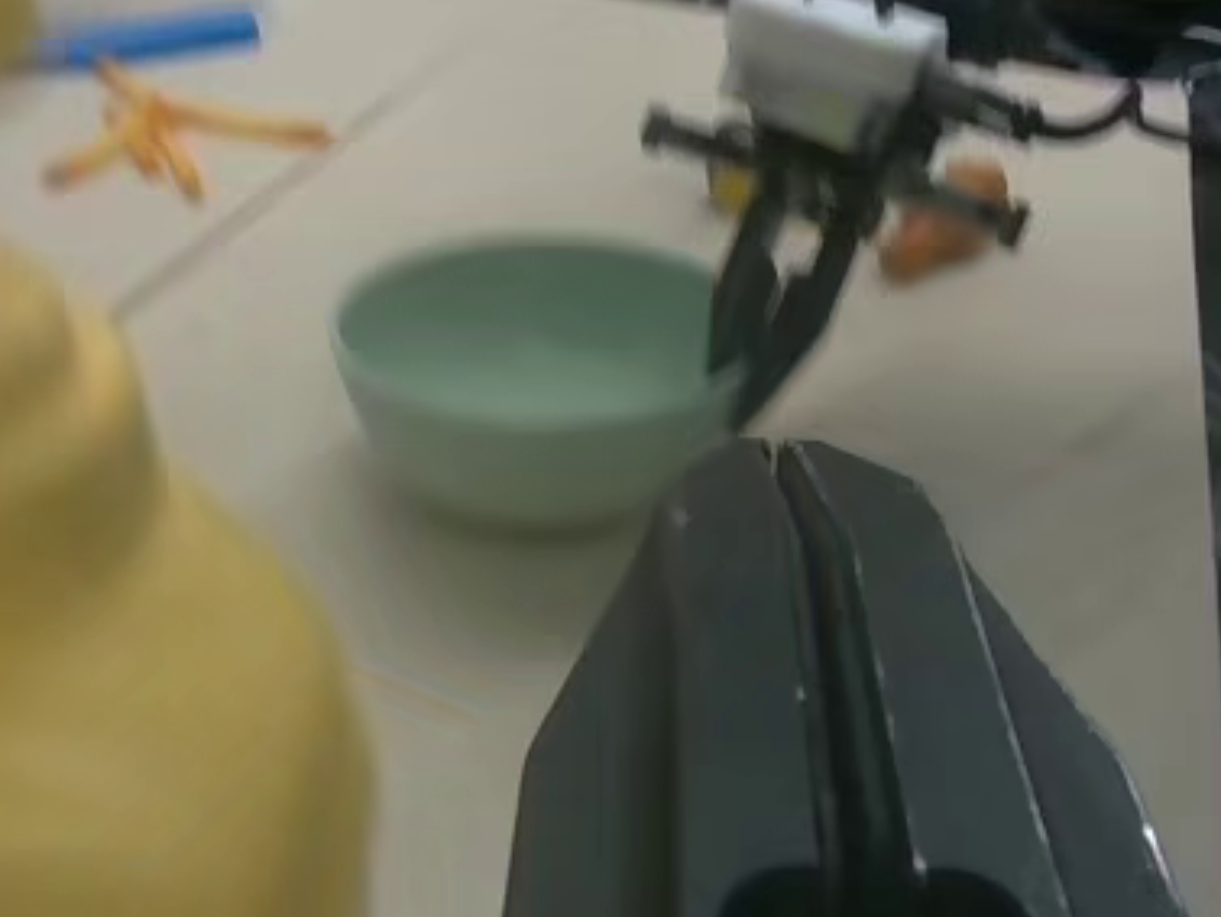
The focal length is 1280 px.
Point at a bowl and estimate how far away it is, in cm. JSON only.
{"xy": [545, 371], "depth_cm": 41.4}
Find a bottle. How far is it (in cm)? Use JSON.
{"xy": [14, 743], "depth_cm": 9.6}
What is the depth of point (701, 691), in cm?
6.5
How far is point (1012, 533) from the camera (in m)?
0.397
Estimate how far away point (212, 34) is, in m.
0.675
